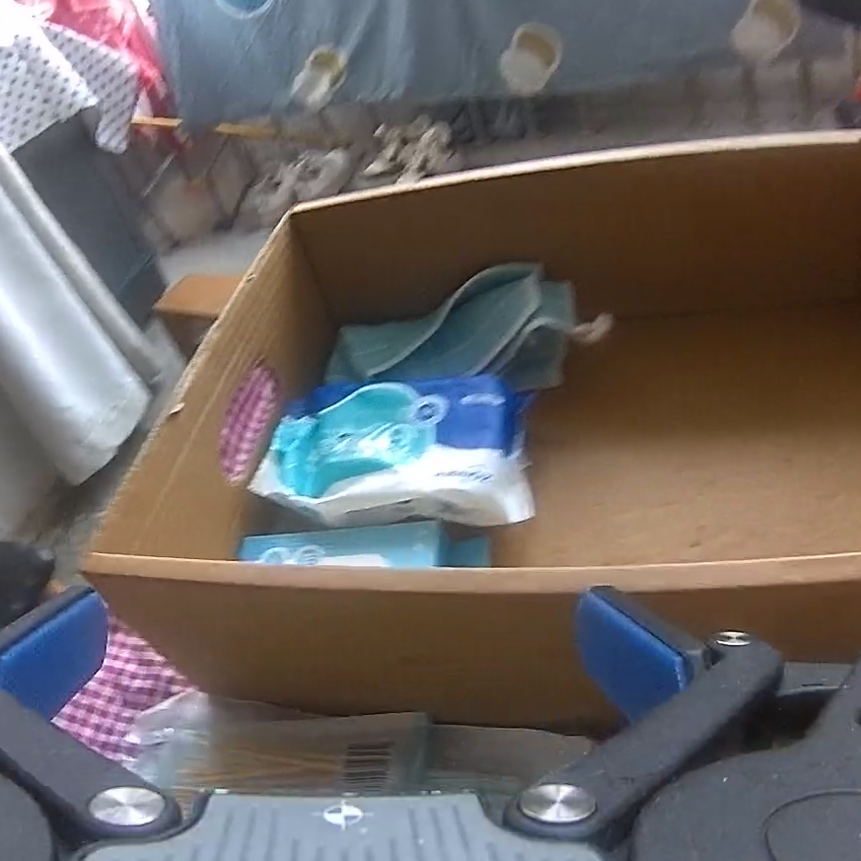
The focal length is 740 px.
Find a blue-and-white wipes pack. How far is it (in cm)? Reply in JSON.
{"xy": [385, 450], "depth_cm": 36.8}
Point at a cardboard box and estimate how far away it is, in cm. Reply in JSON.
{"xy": [752, 459], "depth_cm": 32.6}
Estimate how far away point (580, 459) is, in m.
0.370
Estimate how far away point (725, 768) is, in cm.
6.0
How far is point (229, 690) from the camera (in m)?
0.325
